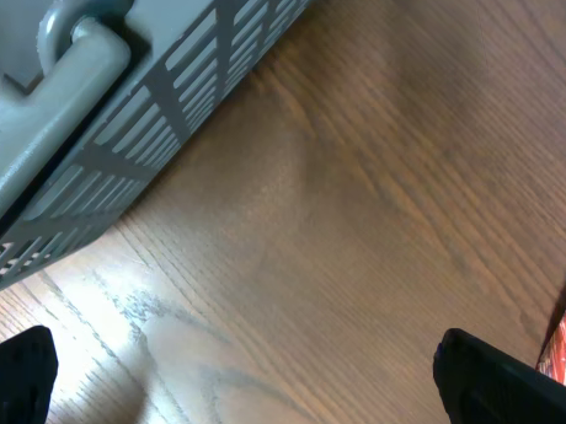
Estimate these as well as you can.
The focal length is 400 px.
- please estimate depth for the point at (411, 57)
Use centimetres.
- Its depth is about 36.7cm.
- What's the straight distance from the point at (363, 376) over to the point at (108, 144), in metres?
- Straight line: 0.303m.
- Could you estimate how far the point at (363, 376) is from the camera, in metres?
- 0.357m or so.
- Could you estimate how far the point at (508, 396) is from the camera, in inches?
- Somewhere near 3.0in.
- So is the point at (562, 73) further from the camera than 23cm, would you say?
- yes
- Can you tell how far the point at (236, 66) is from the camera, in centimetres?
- It's 23.7cm away.
